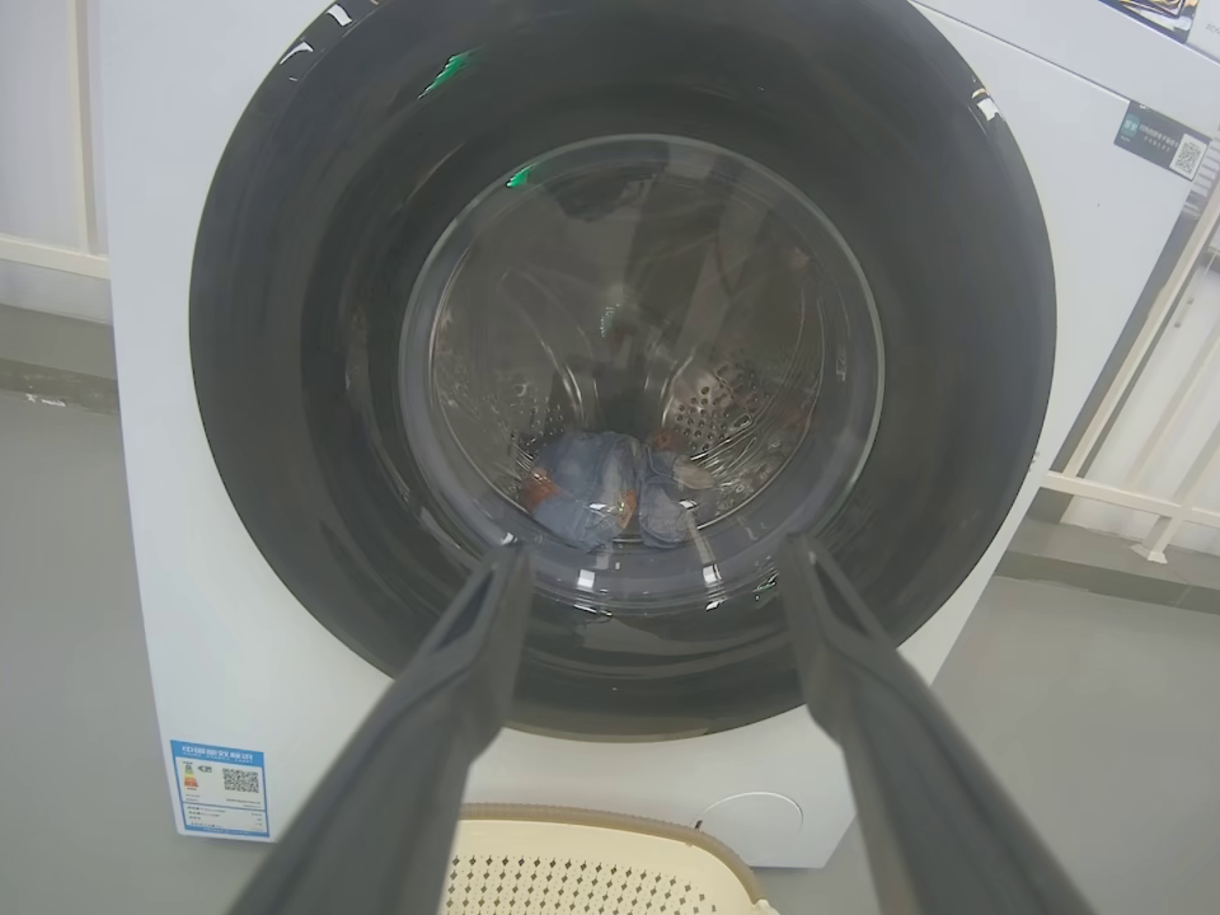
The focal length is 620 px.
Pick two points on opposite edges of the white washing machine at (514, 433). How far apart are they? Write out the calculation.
Real size: about 60.2 cm
Edge pixels: (125, 433), (1065, 433)
Size in pixels = 1065 - 125 = 940 px
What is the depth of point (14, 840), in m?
0.463
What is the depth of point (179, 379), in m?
0.336
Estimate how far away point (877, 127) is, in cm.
30.1
